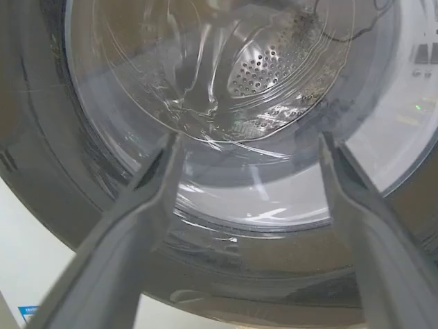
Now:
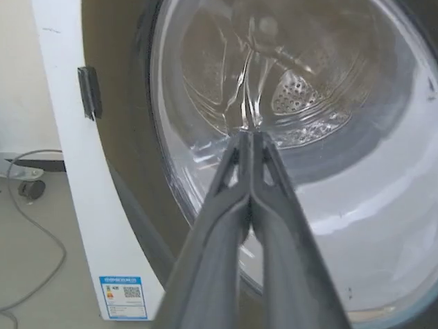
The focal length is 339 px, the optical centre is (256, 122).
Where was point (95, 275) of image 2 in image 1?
[12, 305]
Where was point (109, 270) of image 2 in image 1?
[29, 300]
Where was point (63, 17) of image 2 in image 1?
out of view
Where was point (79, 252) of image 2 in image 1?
hidden
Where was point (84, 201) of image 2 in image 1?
out of view
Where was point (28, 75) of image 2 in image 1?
out of view
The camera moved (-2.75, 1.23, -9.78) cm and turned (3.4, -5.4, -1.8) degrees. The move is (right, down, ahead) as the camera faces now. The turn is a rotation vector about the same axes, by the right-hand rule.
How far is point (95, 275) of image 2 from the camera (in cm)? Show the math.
Match in image 1: (12, 305)
Lens distortion: too large to triangulate
Depth: about 55.2 cm
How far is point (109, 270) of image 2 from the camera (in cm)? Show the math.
Match in image 1: (29, 300)
Lens distortion: too large to triangulate
Depth: about 54.7 cm
